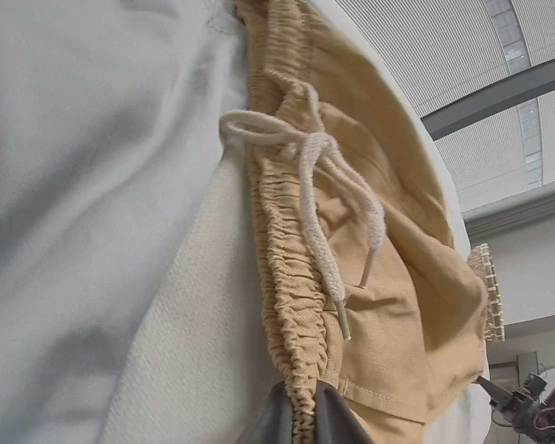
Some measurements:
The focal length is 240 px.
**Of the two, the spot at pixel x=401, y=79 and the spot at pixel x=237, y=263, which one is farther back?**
The spot at pixel x=401, y=79

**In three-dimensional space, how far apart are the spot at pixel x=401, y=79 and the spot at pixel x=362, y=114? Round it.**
133 cm

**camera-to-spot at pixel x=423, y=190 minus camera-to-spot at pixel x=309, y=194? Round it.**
7 cm

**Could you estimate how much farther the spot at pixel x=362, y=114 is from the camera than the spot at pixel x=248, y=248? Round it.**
5 cm

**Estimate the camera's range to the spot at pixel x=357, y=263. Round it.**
11 cm

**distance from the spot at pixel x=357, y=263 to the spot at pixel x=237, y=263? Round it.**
6 cm

